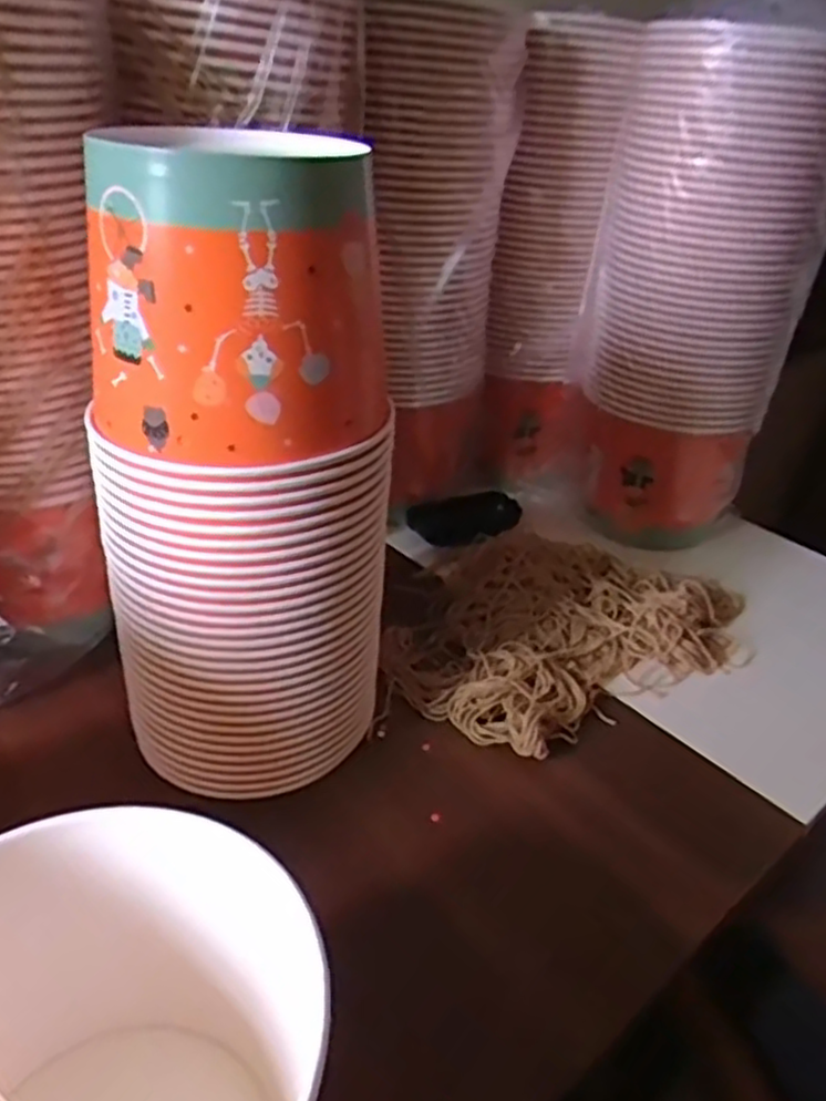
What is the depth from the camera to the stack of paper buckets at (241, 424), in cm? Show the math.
Edge pixels: (237, 128), (237, 801)
Physical size across the line of sight ~ 37.9 cm
Apparent size = 801 - 128 = 673 px
Focal length ~ 790 px
Depth = focal length * physical size / apparent size = 790 * 37.9 / 673 = 44.5 cm
